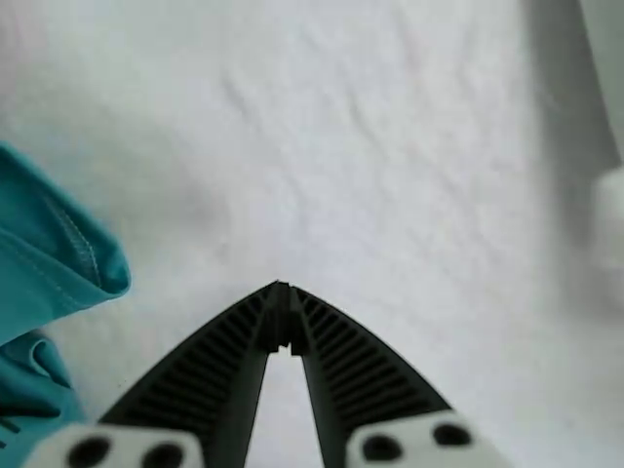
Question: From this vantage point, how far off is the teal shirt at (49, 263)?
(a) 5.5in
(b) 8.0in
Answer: a

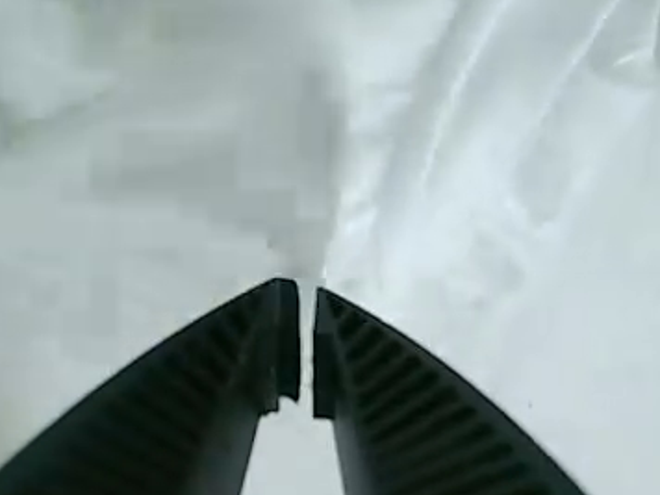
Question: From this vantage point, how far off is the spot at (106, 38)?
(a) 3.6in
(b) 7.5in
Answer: b

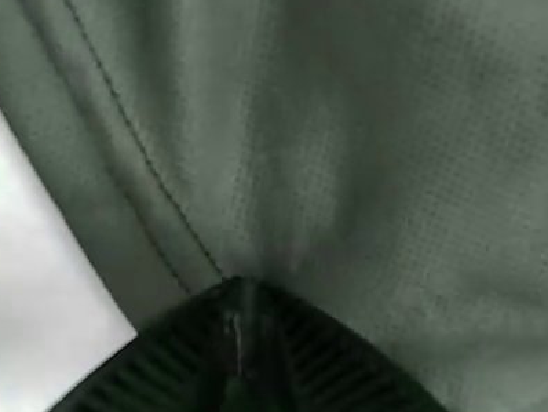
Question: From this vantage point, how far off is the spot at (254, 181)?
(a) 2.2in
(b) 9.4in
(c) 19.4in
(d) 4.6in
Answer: d

